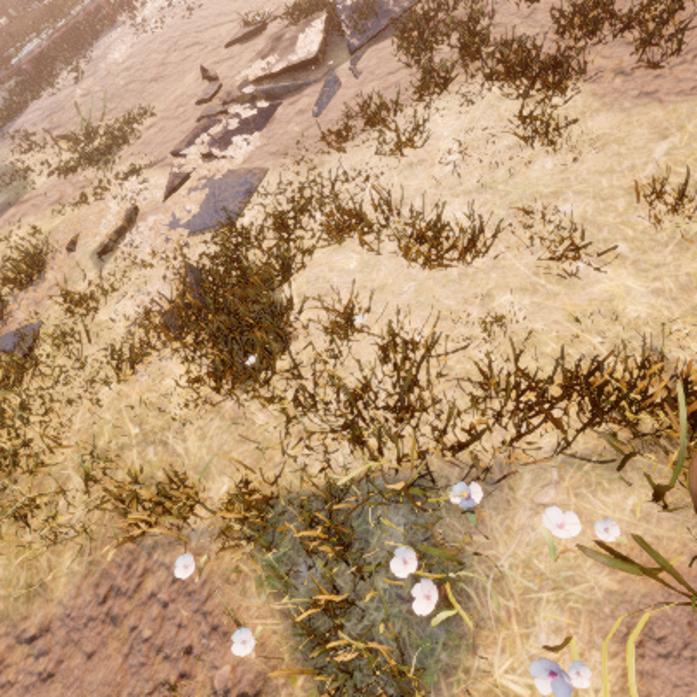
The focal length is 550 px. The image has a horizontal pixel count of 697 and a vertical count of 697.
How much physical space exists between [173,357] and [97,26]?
646 inches

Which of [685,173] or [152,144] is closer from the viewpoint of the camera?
[685,173]

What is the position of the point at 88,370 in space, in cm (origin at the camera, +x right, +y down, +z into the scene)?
(-362, 26, 780)

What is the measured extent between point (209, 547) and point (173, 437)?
4.01ft

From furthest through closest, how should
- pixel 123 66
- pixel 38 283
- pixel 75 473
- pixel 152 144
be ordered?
pixel 123 66
pixel 152 144
pixel 38 283
pixel 75 473

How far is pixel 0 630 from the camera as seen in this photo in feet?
20.9

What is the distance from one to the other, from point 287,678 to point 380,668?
0.95 meters

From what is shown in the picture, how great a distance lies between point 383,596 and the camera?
4596 mm

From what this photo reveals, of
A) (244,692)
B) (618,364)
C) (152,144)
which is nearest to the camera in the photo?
(244,692)

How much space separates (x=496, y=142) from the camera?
7.47 m

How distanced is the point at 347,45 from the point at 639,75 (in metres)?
5.60

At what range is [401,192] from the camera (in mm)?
7733

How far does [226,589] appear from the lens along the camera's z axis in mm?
5334

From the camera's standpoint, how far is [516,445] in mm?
4825

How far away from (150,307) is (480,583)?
18.8 ft

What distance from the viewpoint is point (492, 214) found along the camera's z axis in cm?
685

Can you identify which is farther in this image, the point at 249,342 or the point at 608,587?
the point at 249,342

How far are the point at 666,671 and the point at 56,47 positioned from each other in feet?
68.1

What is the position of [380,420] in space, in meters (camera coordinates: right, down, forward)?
(0.31, 0.65, 5.39)

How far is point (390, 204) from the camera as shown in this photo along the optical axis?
7.25 meters

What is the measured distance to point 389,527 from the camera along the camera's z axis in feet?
15.7

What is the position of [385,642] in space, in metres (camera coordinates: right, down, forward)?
(0.28, 2.20, 4.48)

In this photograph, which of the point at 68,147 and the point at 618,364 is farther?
the point at 68,147
